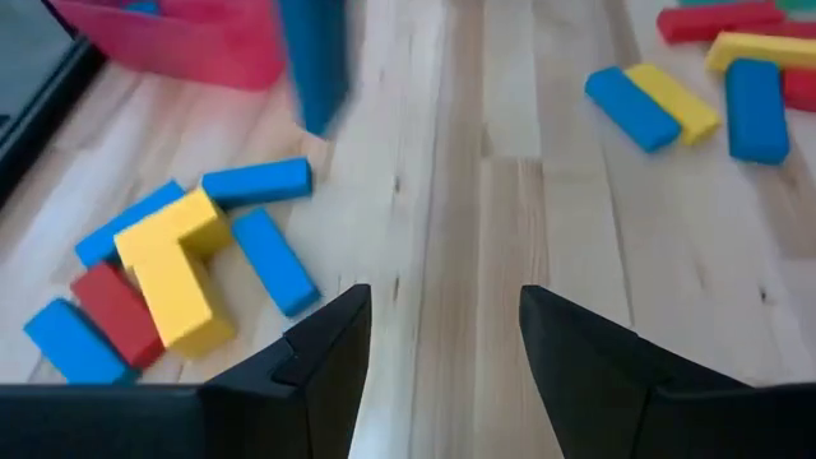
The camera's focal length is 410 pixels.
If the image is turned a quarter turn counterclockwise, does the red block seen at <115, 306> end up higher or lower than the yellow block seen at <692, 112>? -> Lower
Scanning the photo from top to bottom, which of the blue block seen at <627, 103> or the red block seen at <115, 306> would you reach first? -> The blue block
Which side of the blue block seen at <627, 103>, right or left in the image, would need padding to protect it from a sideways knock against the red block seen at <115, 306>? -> Left
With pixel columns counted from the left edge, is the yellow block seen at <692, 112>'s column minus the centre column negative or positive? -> Positive
